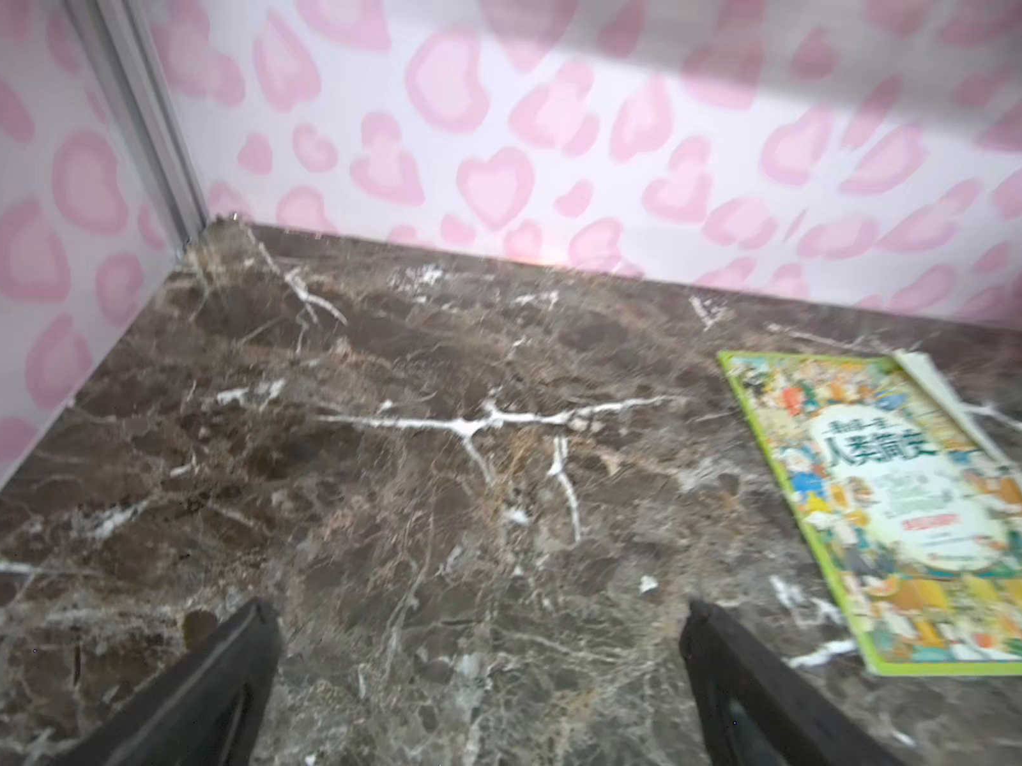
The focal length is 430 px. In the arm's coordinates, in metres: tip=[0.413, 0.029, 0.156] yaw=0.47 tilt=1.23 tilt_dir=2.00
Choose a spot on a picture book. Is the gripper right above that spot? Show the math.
Picture book: at (915, 510)
Spot straight below the gripper: (445, 724)
Offset right in the picture: about 0.318 m
Offset up in the picture: about 0.113 m
Picture right, in the arm's axes = (cos(yaw), sin(yaw)) = (cos(0.47), sin(0.47)) = (0.892, 0.453)
Picture up, in the arm's axes = (-sin(yaw), cos(yaw)) = (-0.453, 0.892)
Move = offset right * picture right + offset up * picture up = 0.318 * (0.892, 0.453) + 0.113 * (-0.453, 0.892) = (0.232, 0.245) m
Target = tip + move = (0.413, 0.029) + (0.232, 0.245) = (0.645, 0.274) m
Length of the move = sqrt(0.232^2 + 0.245^2) = 0.337 m
Lined up (within 0.02 m)? 0.337 >= 0.02, so no
